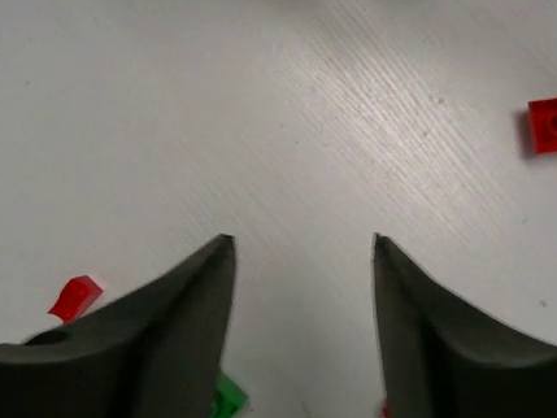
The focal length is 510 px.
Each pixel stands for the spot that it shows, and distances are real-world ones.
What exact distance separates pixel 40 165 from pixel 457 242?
0.277 m

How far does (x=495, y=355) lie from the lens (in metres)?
0.065

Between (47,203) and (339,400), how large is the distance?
9.05 inches

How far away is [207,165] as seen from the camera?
334 mm

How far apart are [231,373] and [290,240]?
92 mm

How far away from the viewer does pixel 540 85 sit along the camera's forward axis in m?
0.302

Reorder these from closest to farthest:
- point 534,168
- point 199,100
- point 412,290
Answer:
1. point 412,290
2. point 534,168
3. point 199,100

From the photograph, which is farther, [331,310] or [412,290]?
[331,310]

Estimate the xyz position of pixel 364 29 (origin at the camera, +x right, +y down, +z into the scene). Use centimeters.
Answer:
(5.5, -11.6, 31.9)

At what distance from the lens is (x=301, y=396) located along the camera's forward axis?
32.3 centimetres

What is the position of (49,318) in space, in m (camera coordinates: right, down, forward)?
(-0.149, 0.072, 0.349)

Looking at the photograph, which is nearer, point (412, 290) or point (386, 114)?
point (412, 290)

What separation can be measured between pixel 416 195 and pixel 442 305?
0.231 meters

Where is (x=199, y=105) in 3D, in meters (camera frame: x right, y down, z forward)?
(-0.051, -0.067, 0.335)

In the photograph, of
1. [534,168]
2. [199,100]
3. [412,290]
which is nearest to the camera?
[412,290]

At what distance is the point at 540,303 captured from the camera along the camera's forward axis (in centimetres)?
30.1

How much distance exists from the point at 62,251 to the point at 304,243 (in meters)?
0.160

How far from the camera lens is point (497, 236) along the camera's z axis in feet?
1.002

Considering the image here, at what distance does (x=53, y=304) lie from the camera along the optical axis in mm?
349

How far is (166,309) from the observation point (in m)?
0.092

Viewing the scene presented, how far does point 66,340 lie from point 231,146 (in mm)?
262

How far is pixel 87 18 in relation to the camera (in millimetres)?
348
